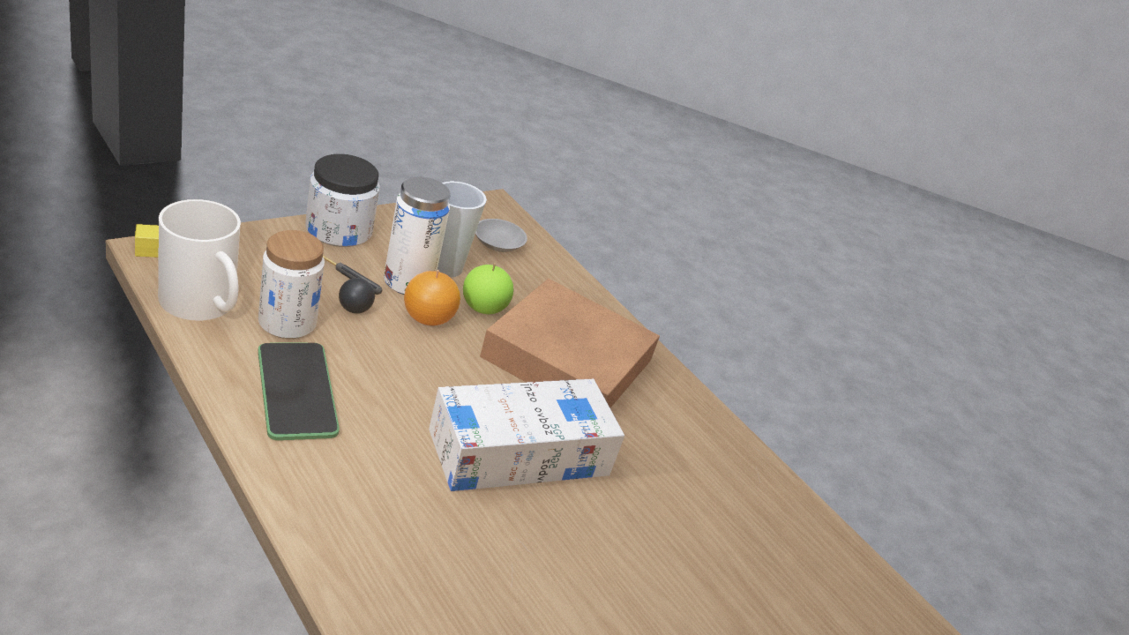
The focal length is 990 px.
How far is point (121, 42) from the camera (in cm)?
237.8
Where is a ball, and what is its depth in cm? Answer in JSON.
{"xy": [356, 295], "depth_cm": 116.8}
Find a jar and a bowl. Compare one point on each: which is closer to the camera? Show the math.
Jar: pixel (342, 200), depth ≈ 125.1 cm
Bowl: pixel (500, 235), depth ≈ 141.3 cm
Comparison: 125.1 < 141.3
Closer to the camera: jar
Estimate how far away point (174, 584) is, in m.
1.634
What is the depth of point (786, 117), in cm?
376.8
